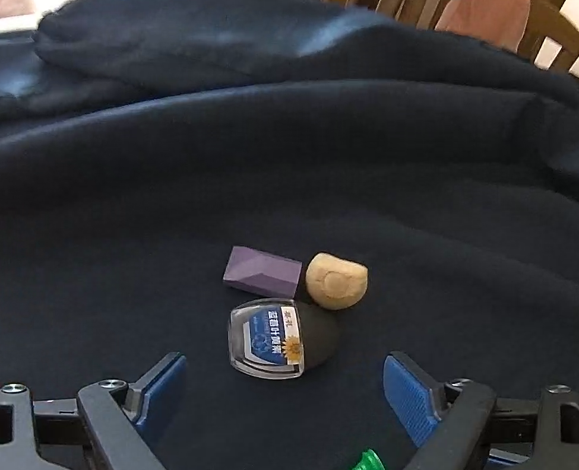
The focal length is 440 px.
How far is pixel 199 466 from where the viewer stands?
171 millimetres

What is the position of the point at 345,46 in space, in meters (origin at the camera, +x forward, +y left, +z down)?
(0.303, -0.041, -0.138)

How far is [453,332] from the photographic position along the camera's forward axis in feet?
0.771

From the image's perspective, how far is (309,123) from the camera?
0.830 ft

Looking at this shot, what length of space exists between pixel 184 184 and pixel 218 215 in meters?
0.026

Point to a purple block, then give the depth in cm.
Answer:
(262, 269), 22.3 cm

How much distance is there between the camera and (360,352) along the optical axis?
0.218m

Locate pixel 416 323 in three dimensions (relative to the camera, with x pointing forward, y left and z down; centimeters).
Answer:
(23.4, -7.0, 4.8)

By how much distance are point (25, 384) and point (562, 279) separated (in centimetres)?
32.0

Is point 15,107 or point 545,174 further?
point 545,174

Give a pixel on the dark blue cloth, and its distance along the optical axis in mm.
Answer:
(54, 226), 214 mm

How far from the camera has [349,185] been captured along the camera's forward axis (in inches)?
10.81

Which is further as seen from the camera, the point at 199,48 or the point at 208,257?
the point at 199,48

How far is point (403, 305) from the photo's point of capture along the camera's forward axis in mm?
239

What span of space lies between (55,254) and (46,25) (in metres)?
0.197

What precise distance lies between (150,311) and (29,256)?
73mm

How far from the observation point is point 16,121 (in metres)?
0.258

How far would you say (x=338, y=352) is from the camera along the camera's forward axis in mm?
216

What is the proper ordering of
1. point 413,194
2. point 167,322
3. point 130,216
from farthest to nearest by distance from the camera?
point 413,194 > point 130,216 > point 167,322
